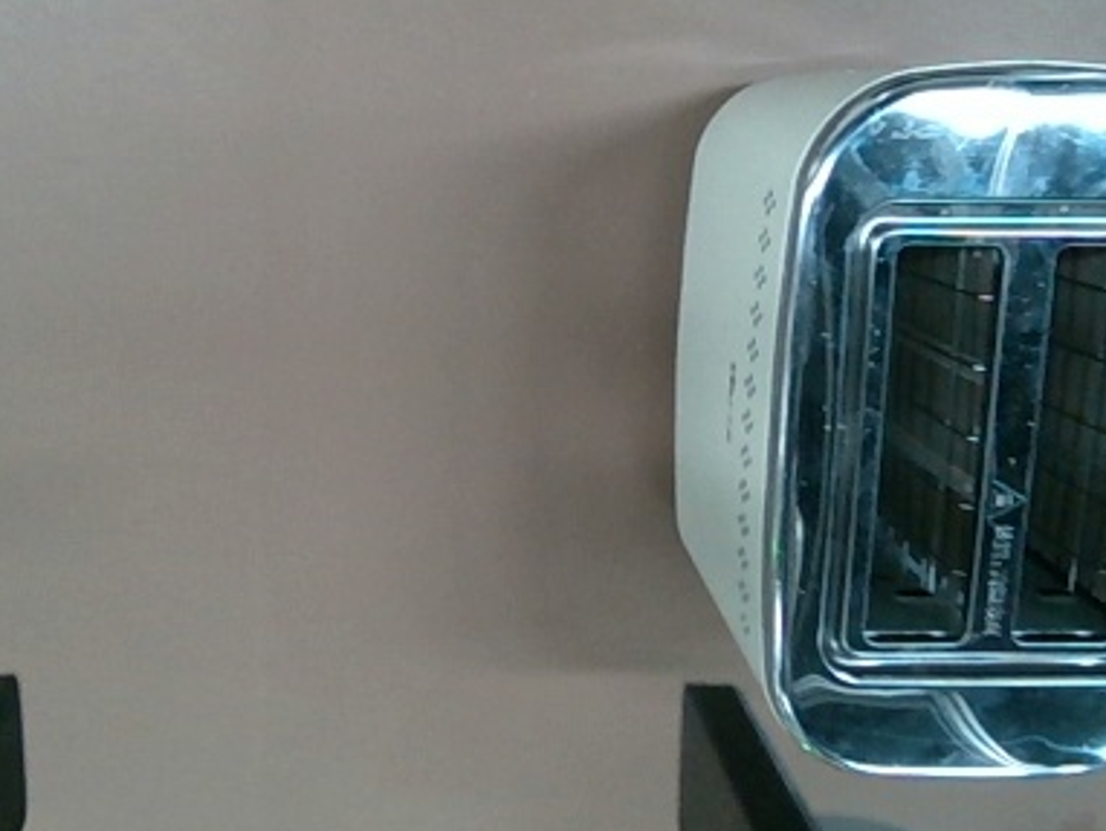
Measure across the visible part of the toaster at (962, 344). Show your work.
Physical size: about 24.0 cm
Edges: (947, 771), (973, 65)
Apparent size = sqrt((973 - 947)^2 + (771 - 65)^2) = 706 px
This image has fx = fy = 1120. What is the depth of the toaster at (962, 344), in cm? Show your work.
Depth = focal length * physical size / apparent size = 1120 * 24.0 / 706 = 38.1 cm
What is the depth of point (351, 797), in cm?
59.0
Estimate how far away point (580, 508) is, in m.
0.561
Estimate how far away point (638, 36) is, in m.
0.519
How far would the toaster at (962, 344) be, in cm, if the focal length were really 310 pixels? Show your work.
Depth = focal length * physical size / apparent size = 310 * 24.0 / 706 = 10.5 cm
